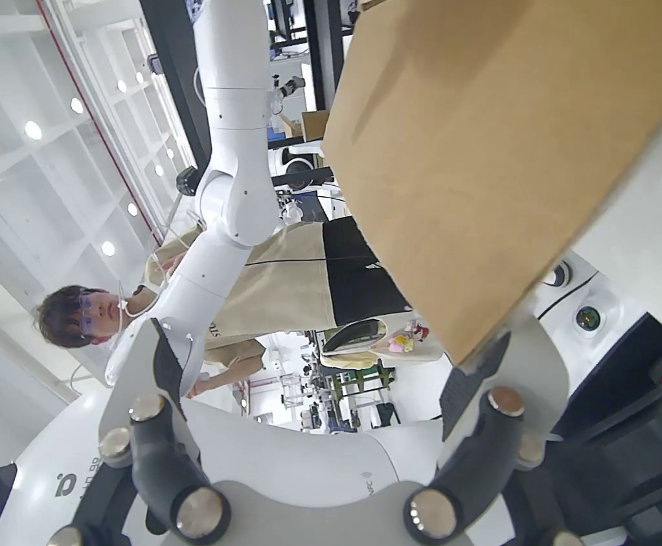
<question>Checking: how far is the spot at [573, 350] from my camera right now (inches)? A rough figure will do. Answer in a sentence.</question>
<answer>The spot at [573, 350] has a depth from the camera of 26 in.</answer>
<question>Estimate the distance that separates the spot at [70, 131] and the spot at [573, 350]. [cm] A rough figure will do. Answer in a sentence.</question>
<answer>Between the spot at [70, 131] and the spot at [573, 350], the distance is 550 cm.</answer>
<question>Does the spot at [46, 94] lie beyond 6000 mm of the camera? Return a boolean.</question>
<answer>false</answer>
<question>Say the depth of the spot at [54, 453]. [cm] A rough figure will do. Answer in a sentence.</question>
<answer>Seen from the camera, the spot at [54, 453] lies at a depth of 28 cm.</answer>
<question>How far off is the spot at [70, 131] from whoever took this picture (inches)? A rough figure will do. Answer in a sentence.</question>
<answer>Along the camera's viewing axis, the spot at [70, 131] is 156 in out.</answer>
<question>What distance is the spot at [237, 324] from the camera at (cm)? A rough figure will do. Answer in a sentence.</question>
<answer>From the viewpoint of this photo, the spot at [237, 324] is 105 cm away.</answer>
